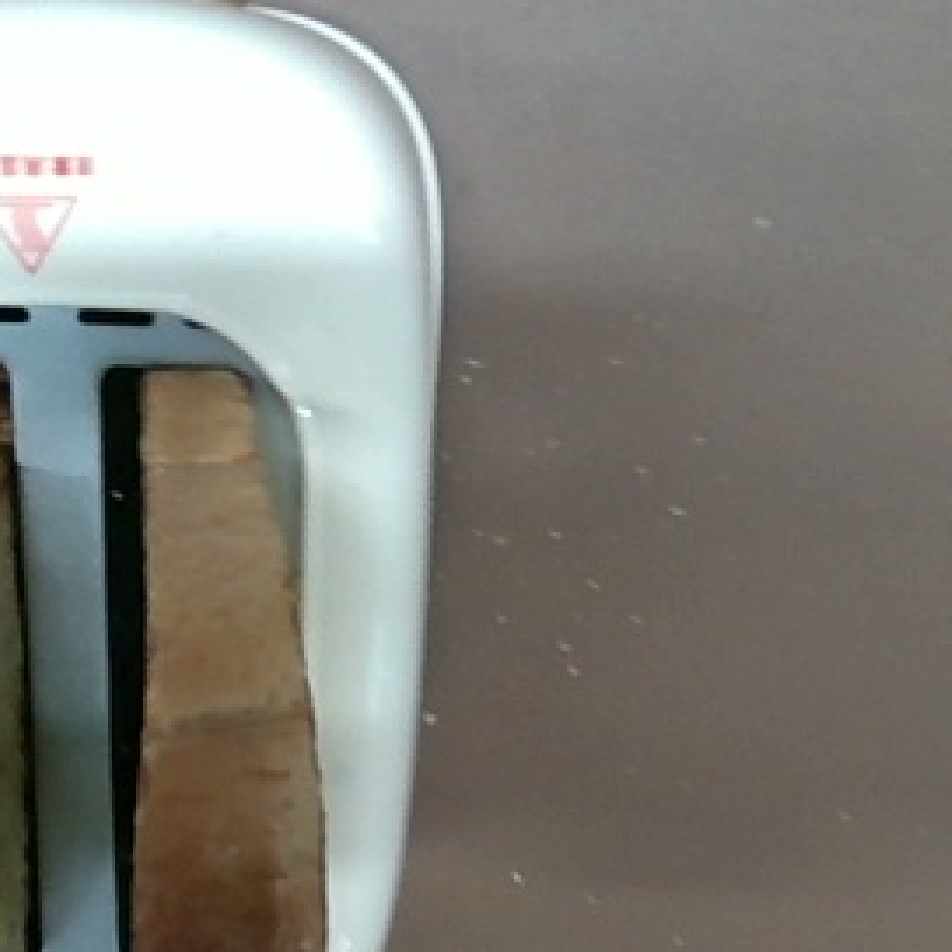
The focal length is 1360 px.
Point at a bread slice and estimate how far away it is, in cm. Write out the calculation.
Position in the image: (236, 785)
Edge pixels: (143, 728), (311, 725)
Span in the image = sqrt((311 - 143)^2 + (728 - 725)^2) = 168 px
Actual span: about 1.6 cm
Distance from the camera = focal length * actual span / span in the image = 1360 * 1.6 / 168 = 13.0 cm
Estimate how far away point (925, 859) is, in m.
0.432
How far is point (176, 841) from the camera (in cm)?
12.1
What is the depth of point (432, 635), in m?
0.418
